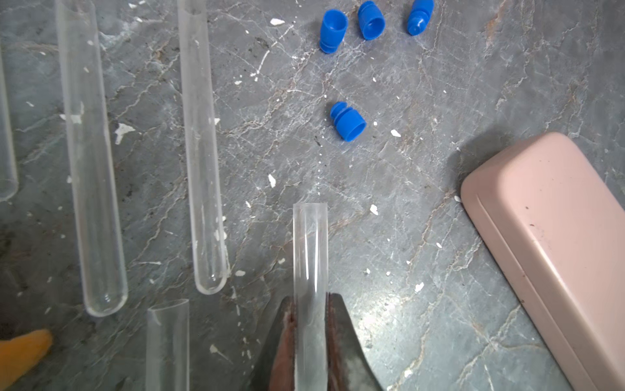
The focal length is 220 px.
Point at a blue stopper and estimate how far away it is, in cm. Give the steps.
Pixel: (350, 124)
Edges: (334, 104), (358, 135)
Size in the image = sqrt((358 - 334)**2 + (135 - 104)**2) = 39 px
Physical size ~ 2.2 cm
Depth = focal length * physical size / size in the image = 220 * 2.2 / 39 = 12.4 cm
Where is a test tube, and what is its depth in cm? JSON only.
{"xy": [101, 251], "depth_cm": 10.1}
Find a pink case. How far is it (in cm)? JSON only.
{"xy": [545, 212], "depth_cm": 11.5}
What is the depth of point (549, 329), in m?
0.123
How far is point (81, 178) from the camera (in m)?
0.106
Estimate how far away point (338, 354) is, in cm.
6.4
